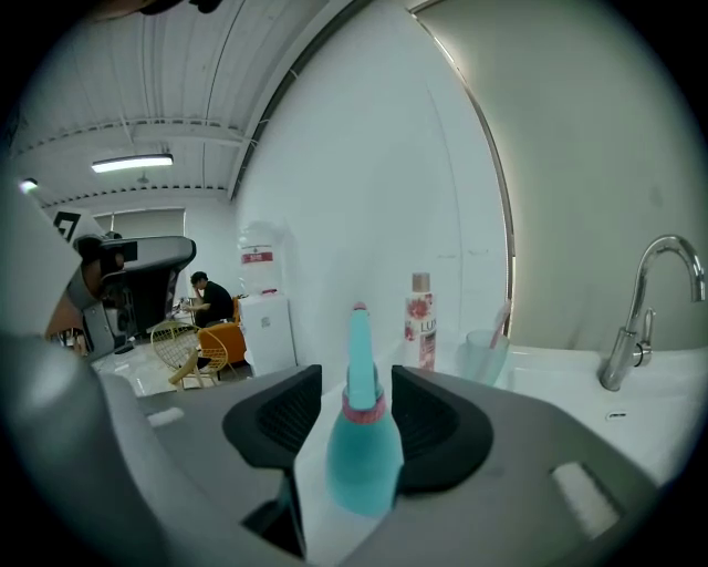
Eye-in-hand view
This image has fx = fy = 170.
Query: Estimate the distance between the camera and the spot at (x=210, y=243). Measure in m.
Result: 2.68 meters
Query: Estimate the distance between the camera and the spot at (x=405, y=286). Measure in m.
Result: 0.44 meters
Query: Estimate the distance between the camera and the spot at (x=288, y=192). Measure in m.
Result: 0.92 meters
